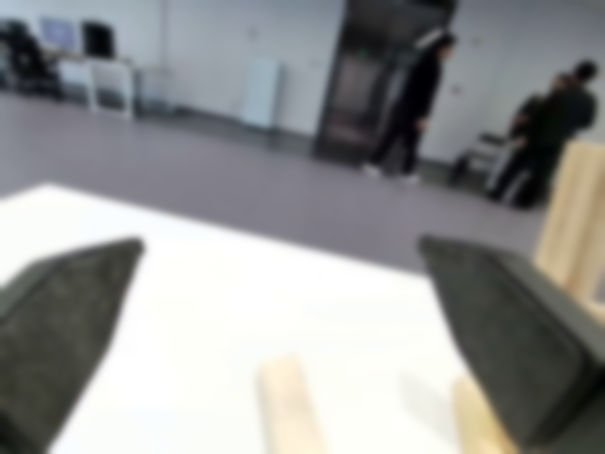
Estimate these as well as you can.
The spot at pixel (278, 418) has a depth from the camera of 8.3 in.
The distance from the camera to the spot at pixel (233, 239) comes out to 18.0 in.
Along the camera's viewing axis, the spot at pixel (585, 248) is 6.8 in out.
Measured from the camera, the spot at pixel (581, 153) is 6.5 in away.
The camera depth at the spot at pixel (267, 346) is 11.3 in.
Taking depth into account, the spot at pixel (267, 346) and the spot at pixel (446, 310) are 9.3 in apart.
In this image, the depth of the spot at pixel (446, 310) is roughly 3.3 in.
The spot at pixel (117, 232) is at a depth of 16.4 in.
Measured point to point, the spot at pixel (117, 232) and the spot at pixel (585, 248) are 19.7 in apart.
